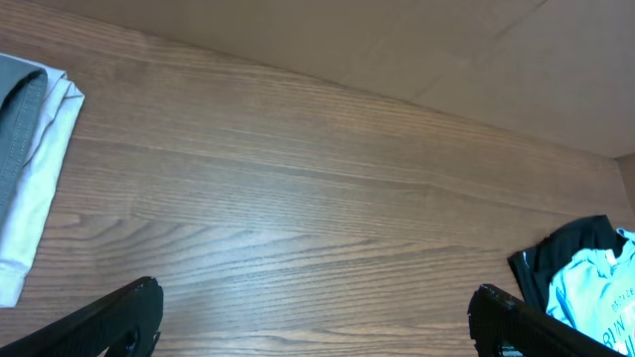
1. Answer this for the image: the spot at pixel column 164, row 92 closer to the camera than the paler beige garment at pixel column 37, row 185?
No.
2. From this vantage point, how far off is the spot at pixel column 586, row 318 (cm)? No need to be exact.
58 cm.
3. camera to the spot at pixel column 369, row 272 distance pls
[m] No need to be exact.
0.46 m.
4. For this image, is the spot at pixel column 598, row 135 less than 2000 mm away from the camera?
Yes.
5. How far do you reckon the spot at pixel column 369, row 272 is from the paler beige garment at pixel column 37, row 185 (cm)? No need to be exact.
40 cm.
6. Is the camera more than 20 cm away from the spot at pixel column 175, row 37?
Yes.
